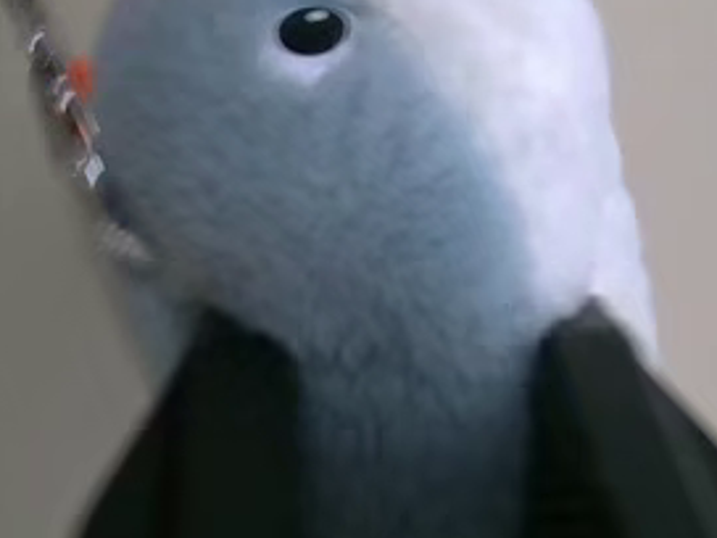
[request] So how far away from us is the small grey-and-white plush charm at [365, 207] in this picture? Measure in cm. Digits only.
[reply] 8.1
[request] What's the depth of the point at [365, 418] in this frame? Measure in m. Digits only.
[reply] 0.082
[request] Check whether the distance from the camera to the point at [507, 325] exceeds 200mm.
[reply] No
